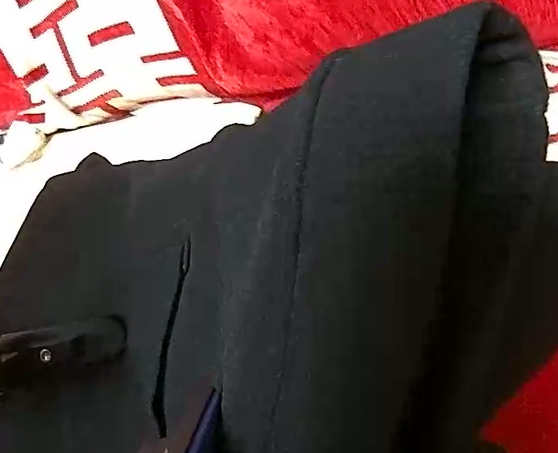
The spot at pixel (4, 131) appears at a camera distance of 67.0 centimetres.
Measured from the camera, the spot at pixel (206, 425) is 10.0 centimetres away.
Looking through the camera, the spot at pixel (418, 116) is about 8.5 centimetres away.
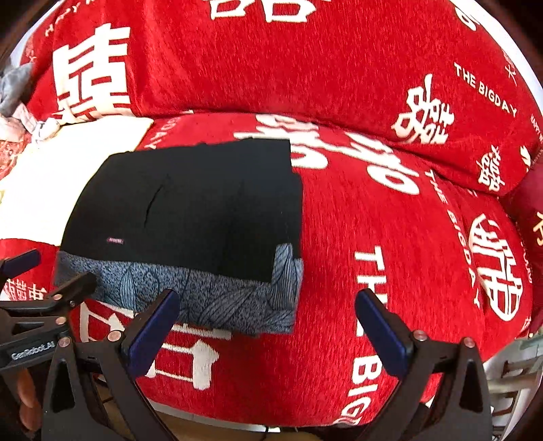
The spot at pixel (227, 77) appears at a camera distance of 32.0 centimetres.
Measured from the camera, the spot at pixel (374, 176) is 31.7 centimetres away.
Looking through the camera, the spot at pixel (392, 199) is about 29.2 centimetres away.
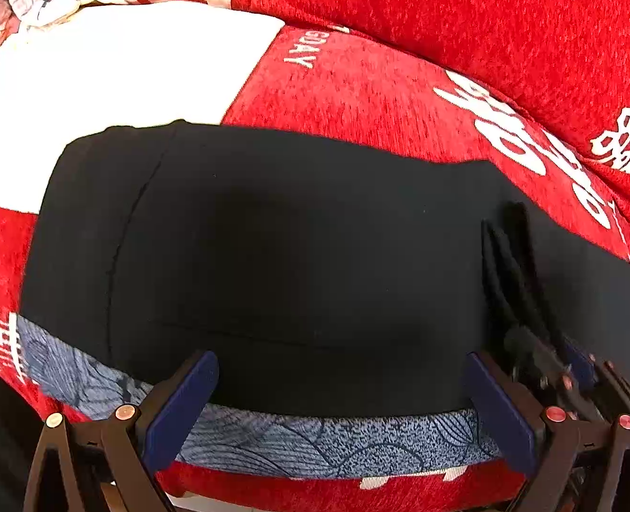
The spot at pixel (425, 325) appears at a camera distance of 13.7 centimetres.
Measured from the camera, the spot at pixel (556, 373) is 9.6 centimetres away.
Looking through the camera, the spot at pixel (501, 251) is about 15.7 centimetres away.
